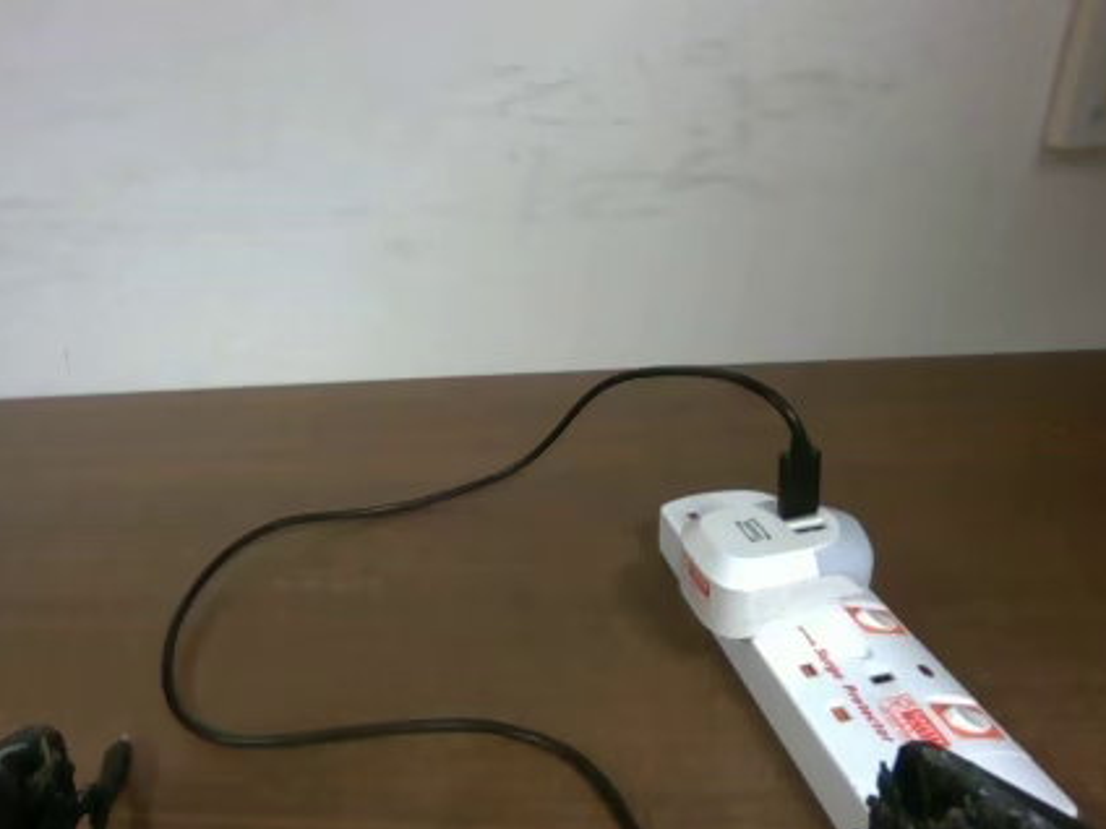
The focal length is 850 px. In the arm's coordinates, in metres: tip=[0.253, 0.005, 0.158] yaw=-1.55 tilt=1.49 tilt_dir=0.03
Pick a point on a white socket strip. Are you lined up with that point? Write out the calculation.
White socket strip: at (836, 650)
Going straight down, the gripper lands: below the image
Error right in the image ≈ 0.117 m
Error up in the image ≈ 0.173 m
Image right, in the arm's axes = (cos(yaw), sin(yaw)) = (cos(-1.55), sin(-1.55)) = (0.021, -1.000)
Image up, in the arm's axes = (-sin(yaw), cos(yaw)) = (1.000, 0.021)
Move = error right · image right + error up · image up = 0.117 · (0.021, -1.000) + 0.173 · (1.000, 0.021) = (0.175, -0.113) m
Goal = tip + move = (0.253, 0.005) + (0.175, -0.113) = (0.428, -0.108) m
Distance to move = √(0.175² + (-0.113)²) = 0.208 m
Lined up (within 0.02 m)? 0.208 ≥ 0.02, so no
